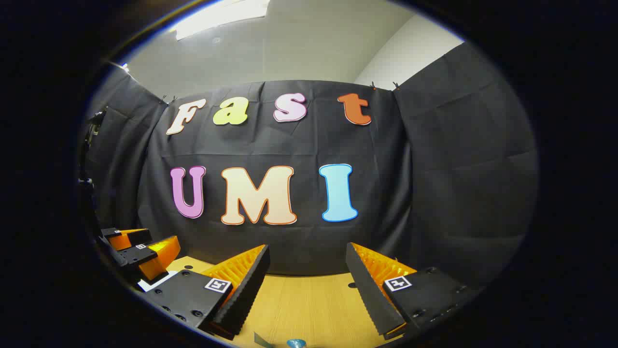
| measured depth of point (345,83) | 0.911 m |
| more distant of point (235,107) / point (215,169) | point (235,107) |
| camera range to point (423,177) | 0.715 m |
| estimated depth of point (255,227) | 0.673 m |
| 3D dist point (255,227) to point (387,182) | 0.733 m |
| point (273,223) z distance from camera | 0.690 m |
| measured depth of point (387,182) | 0.770 m |
